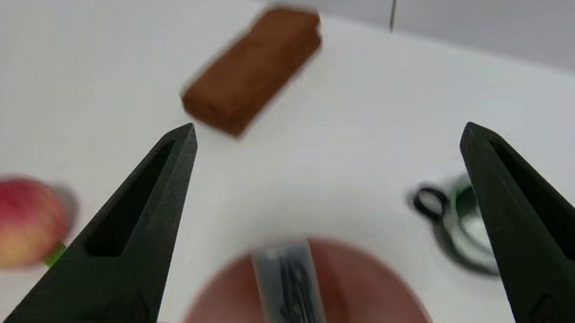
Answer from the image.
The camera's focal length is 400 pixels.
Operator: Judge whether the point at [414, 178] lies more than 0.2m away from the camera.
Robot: Yes.
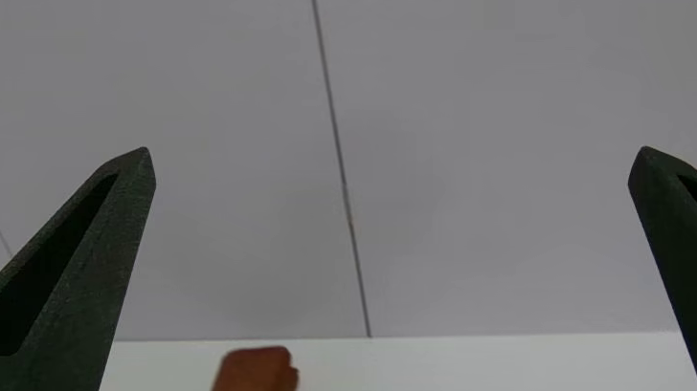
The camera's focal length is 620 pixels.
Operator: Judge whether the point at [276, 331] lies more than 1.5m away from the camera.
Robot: No.
